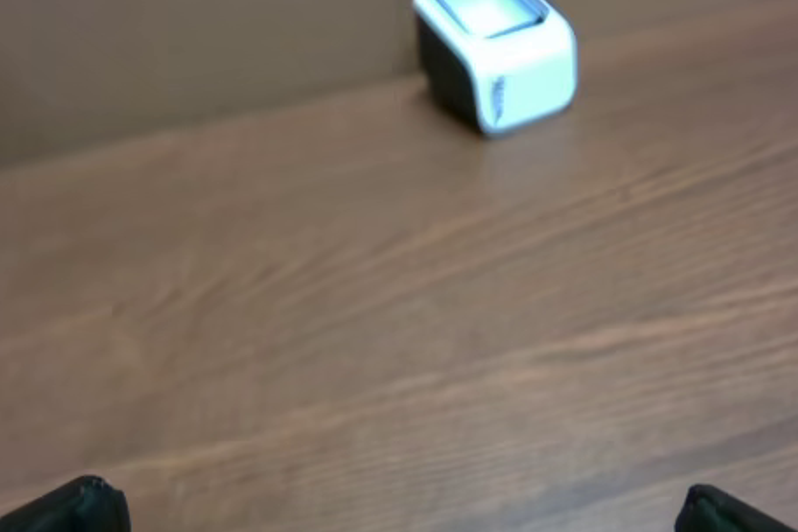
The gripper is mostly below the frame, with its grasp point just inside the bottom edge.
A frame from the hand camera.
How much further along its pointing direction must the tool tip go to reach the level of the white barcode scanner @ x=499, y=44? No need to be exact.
0.38 m.
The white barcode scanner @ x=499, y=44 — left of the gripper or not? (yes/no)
No.
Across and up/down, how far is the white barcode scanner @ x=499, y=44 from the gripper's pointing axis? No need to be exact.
Right 0.08 m; up 0.06 m.
